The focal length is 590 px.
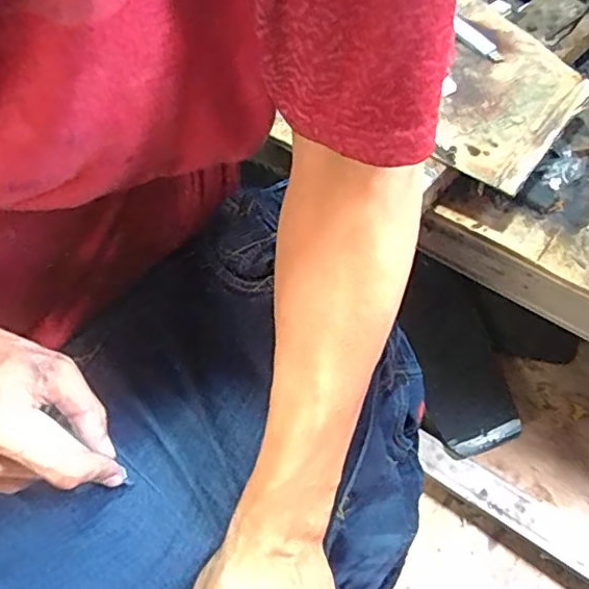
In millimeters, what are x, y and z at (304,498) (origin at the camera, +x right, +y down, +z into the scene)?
(8, 129, 373)

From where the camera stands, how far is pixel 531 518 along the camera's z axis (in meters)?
1.088

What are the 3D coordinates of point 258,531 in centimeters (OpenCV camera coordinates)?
(-2.0, 14.8, 37.5)

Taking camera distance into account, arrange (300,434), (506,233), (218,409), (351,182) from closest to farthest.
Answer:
(351,182), (300,434), (218,409), (506,233)

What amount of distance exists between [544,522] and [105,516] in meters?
0.963

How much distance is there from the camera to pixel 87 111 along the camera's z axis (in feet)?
0.842

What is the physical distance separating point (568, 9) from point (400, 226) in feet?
1.366

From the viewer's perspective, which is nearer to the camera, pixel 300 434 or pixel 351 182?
pixel 351 182

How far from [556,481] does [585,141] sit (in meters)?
0.845

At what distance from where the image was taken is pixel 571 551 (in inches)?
41.29

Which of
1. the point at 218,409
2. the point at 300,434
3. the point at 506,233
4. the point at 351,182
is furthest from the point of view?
the point at 506,233

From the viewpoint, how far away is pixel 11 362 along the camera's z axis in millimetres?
343

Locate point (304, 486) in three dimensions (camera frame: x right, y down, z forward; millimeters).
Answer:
(8, 119, 369)

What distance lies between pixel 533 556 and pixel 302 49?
3.665 ft

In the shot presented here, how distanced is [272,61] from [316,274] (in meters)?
0.114

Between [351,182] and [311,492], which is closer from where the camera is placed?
[351,182]

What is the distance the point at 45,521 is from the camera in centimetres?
39.2

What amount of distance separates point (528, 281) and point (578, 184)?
0.319ft

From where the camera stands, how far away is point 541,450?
117.6 centimetres

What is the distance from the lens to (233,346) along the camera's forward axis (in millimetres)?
416

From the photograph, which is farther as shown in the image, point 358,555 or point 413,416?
point 413,416

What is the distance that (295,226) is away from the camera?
344mm

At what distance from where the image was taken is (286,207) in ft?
1.142
